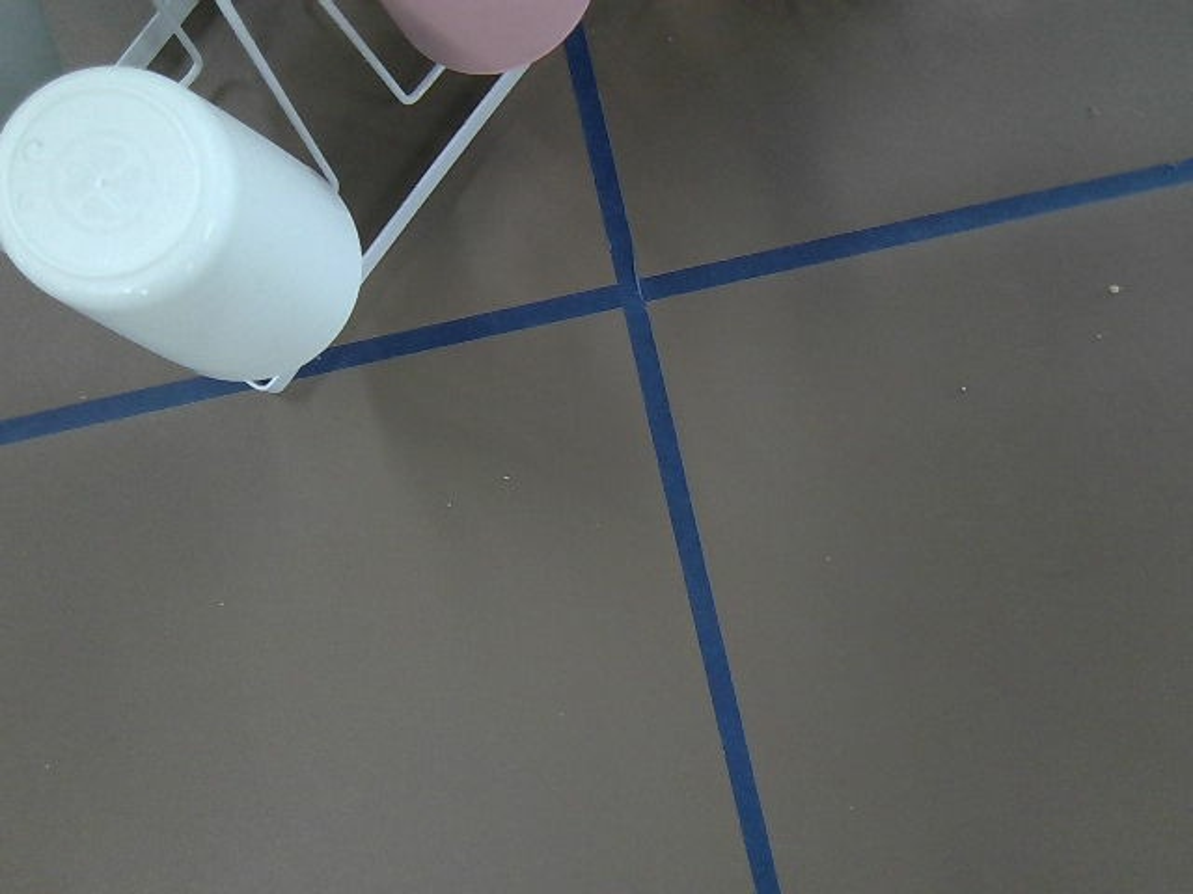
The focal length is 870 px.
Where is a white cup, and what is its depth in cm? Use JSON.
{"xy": [151, 213], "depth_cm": 19.5}
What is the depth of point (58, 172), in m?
0.194
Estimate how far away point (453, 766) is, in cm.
35.3
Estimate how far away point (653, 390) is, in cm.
35.7
